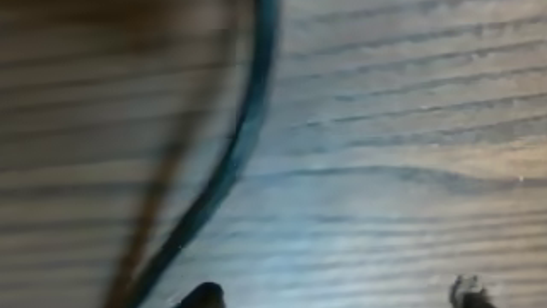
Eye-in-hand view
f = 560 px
Looking through the camera, pixel 31,45 is about 4.4 inches away.
Comparing pixel 79,125 with pixel 513,218, the object at greater depth is pixel 513,218.
Pixel 142,144 has a depth from the camera of 4.9 inches.
Relative to the camera, pixel 373,303 sits at a depth of 6.1 inches.
Seen from the camera, pixel 60,235 lies at a depth of 5.4 inches.
